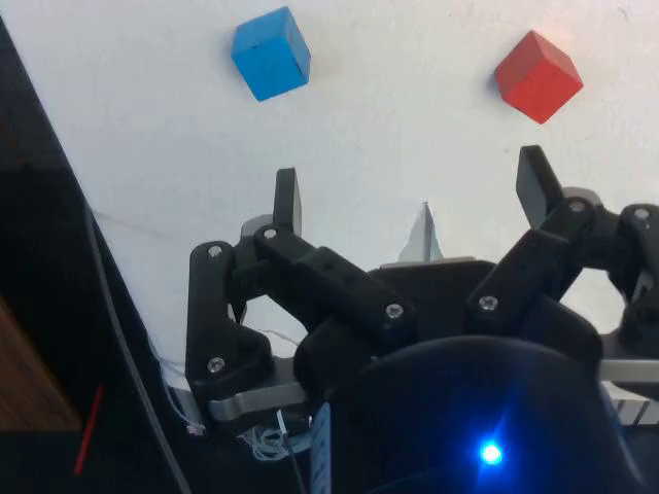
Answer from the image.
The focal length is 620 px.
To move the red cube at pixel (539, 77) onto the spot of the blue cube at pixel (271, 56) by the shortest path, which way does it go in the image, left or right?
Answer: Left.
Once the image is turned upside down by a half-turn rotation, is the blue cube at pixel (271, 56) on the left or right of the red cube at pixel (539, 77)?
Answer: Right.
